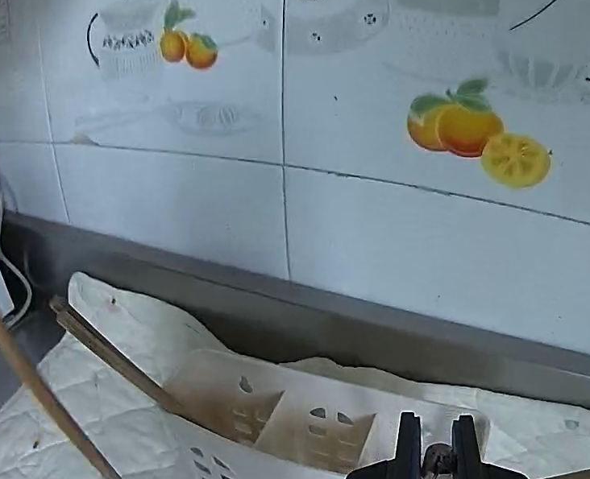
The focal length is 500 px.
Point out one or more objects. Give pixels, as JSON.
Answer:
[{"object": "holder", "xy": [271, 443]}]

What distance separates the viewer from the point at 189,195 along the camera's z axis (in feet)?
1.52

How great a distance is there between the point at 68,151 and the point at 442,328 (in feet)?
1.48

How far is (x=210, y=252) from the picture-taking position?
18.97 inches

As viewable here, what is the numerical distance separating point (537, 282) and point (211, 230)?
11.53 inches

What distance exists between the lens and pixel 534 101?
0.911 ft

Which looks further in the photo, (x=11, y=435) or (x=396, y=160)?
(x=11, y=435)

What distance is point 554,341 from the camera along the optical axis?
340mm

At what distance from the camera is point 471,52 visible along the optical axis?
28.5 cm

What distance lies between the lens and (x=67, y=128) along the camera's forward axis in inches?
20.34

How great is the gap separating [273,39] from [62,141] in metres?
0.32

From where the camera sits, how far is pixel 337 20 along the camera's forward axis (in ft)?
1.05

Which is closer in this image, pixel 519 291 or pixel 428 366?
pixel 519 291

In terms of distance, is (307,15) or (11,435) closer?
(307,15)

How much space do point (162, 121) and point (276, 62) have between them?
0.14 metres

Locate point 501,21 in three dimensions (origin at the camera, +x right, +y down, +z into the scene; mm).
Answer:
(118, -140, 267)

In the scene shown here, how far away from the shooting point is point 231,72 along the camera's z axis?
0.38 metres

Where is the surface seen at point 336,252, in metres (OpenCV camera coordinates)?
(0.034, 0.011, 0.407)
